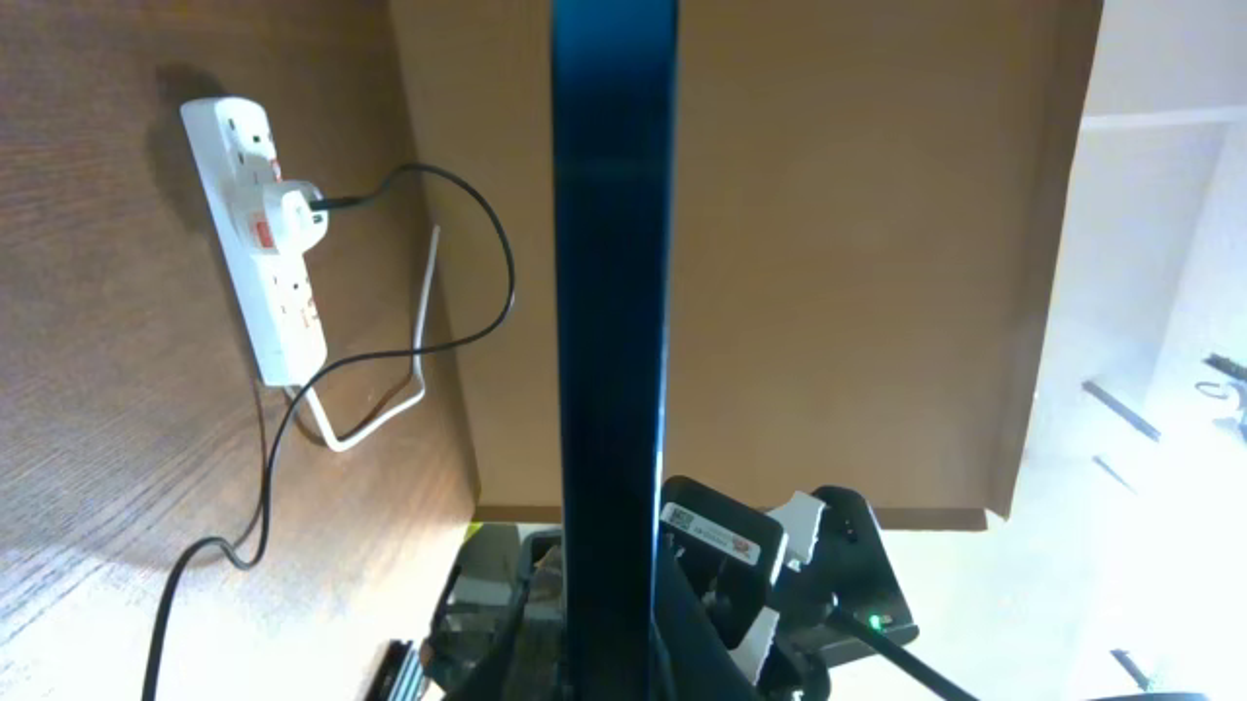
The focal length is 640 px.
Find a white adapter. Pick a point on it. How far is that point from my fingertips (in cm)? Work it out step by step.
Where the fingertips would meet: at (618, 575), depth ≈ 9.5 cm
White adapter: at (269, 226), depth ≈ 41.7 cm
Ahead = object depth − fingertip depth = 41.7 − 9.5 = 32.2 cm
Right of the fingertips ≈ -23.5 cm
Down from the fingertips ≈ -11.7 cm
Total distance = √(ahead² + right² + down²) = √(32.2² + (-23.5)² + (-11.7)²) = 41.5 cm
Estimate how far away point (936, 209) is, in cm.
79.3
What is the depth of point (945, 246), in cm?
81.0
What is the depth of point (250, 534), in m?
0.46
